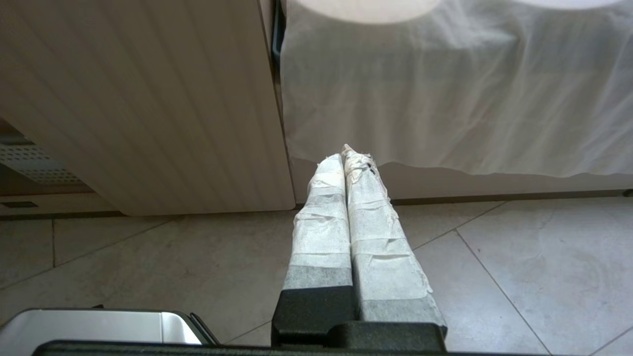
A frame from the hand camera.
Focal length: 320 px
Checking the spot at pixel x=504, y=295 against the spot at pixel x=138, y=224, the one with less depth is the spot at pixel x=504, y=295.
The actual distance between the spot at pixel x=263, y=237 and the spot at pixel x=443, y=18 is close to 57 cm.
The spot at pixel x=413, y=117 lies at roughly 49 cm from the camera.
The spot at pixel x=589, y=192 appears at a camera distance of 77 cm.
The camera sees the spot at pixel x=443, y=18 at a depth of 41 cm.
The Euclidean distance from the spot at pixel x=504, y=295 to the spot at pixel x=413, y=117 measures 46 cm.
